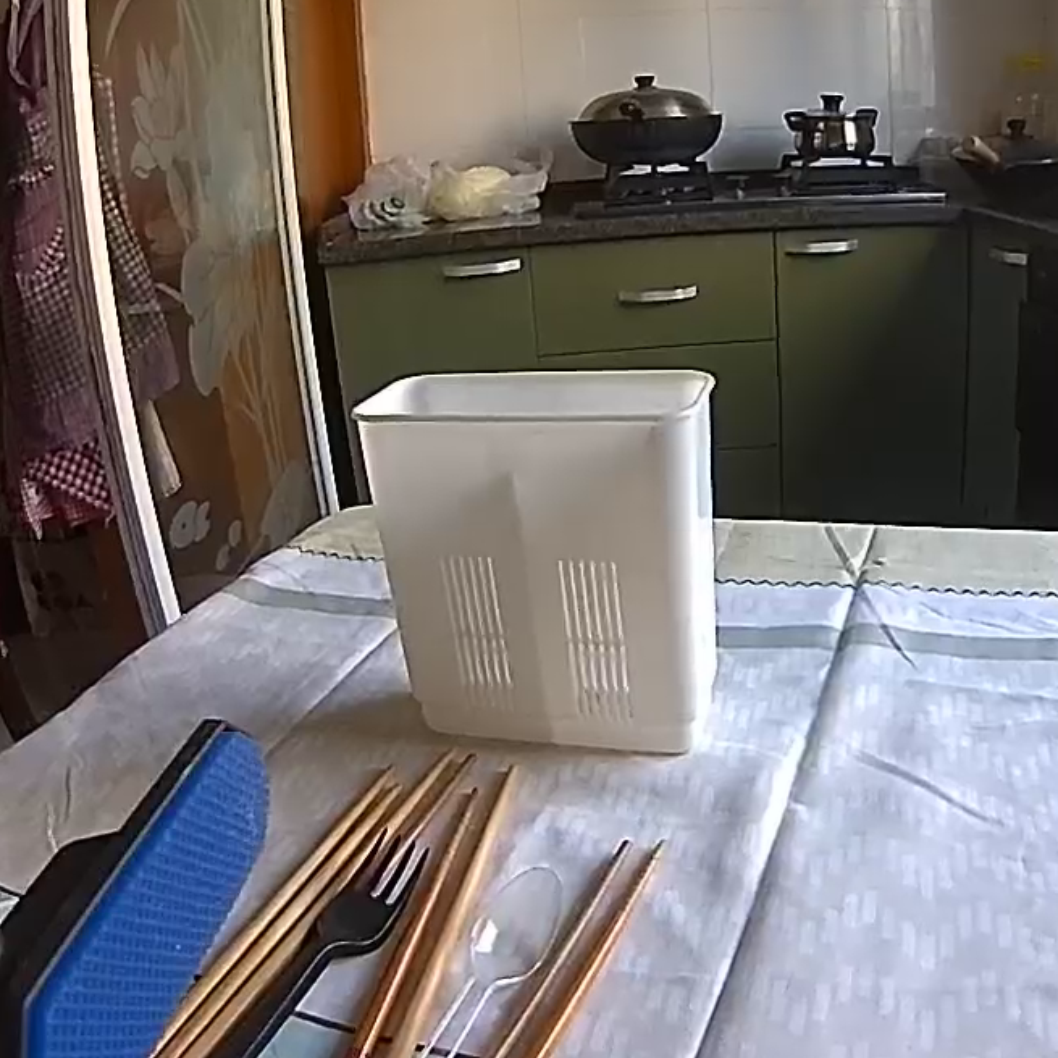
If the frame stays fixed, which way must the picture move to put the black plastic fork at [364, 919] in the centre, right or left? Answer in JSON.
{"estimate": "right"}

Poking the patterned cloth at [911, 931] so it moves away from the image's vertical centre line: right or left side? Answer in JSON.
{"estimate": "left"}

